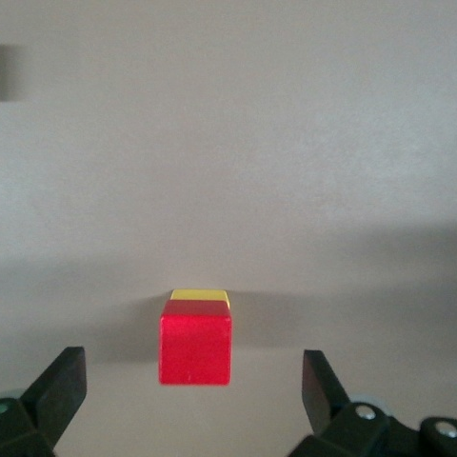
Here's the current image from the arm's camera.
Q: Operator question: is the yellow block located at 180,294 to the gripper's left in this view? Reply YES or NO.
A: YES.
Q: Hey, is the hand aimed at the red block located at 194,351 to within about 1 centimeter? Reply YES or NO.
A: NO.
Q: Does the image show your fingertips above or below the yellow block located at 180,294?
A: In the image, the fingertips are below the yellow block located at 180,294.
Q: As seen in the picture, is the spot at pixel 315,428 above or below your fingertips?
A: In the picture, the spot at pixel 315,428 is below the fingertips.
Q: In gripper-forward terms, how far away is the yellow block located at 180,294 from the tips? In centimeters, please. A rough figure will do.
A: Around 17 centimeters.
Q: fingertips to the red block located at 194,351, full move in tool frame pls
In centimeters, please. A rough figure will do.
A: Left: 1 centimeter, down: 3 centimeters and forward: 9 centimeters.
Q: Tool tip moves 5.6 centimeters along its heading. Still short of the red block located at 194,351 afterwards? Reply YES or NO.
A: YES.
